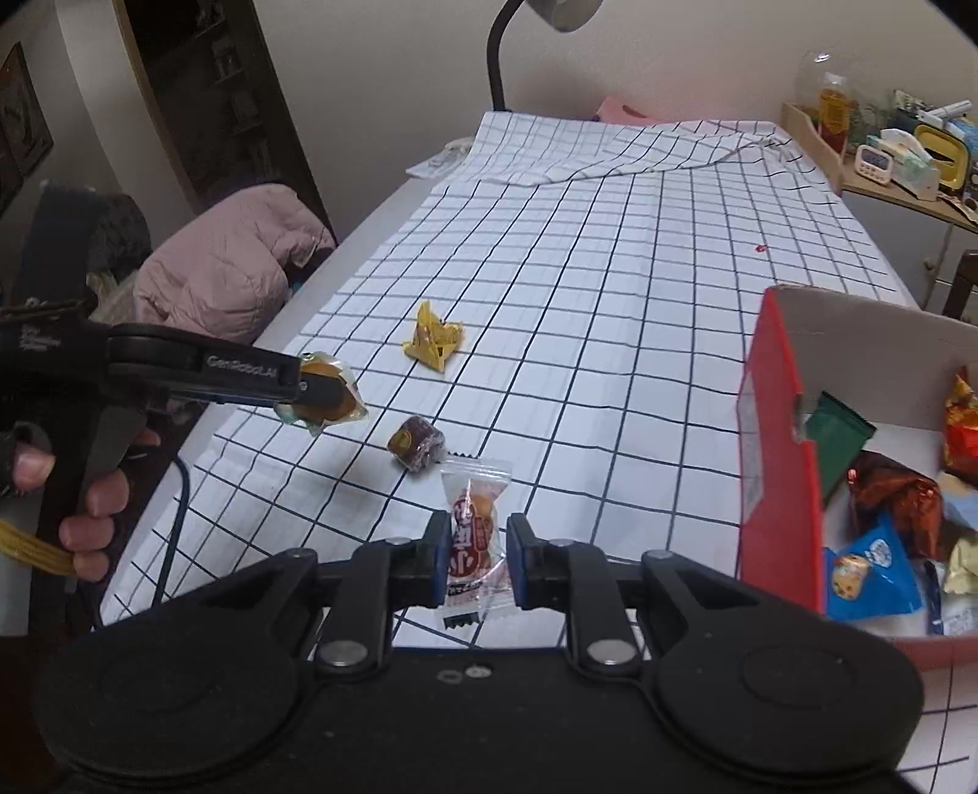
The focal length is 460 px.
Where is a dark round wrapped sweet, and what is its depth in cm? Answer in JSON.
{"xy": [415, 442], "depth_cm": 31.6}
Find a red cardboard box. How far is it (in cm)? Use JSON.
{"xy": [775, 463], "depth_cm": 20.2}
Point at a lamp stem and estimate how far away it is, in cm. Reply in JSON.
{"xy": [492, 57], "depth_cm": 68.2}
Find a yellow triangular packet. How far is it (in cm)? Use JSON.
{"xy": [434, 339], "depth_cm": 38.3}
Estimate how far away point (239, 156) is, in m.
2.693
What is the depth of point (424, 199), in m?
0.682
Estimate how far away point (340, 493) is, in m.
0.328
